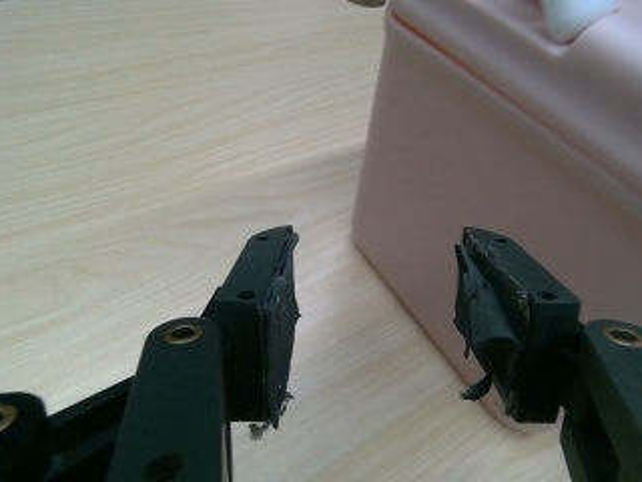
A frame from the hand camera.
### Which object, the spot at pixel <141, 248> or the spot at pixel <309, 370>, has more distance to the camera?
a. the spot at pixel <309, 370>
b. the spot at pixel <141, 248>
b

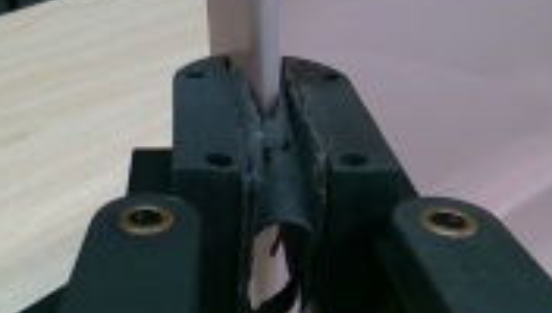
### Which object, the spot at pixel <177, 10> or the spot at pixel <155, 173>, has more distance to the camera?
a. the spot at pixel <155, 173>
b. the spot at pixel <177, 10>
b

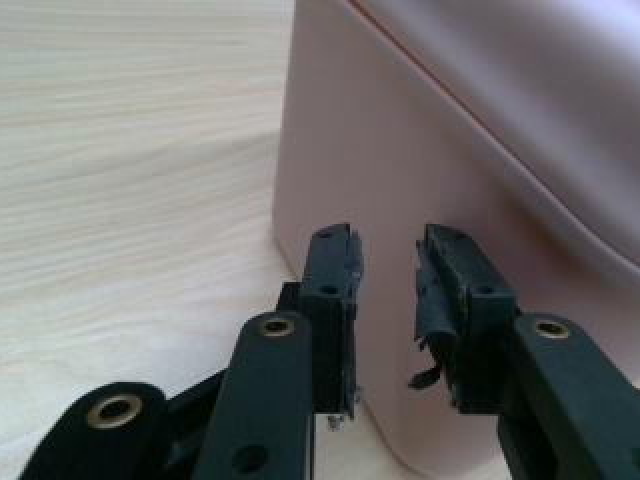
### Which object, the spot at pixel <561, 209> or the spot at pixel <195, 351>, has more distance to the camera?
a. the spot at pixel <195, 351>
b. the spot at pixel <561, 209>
a

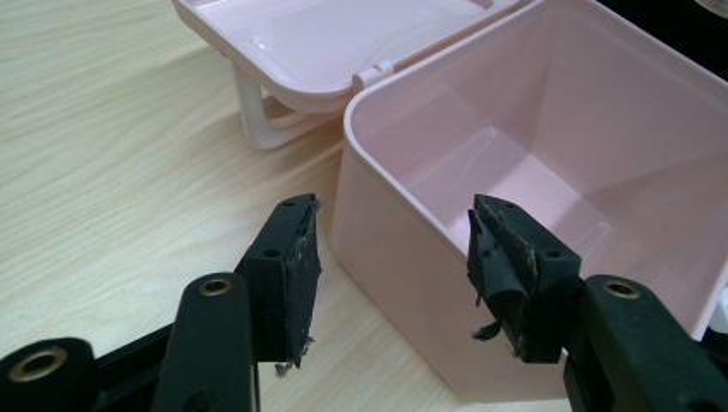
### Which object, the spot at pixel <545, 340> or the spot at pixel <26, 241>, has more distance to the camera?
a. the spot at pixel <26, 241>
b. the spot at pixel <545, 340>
a

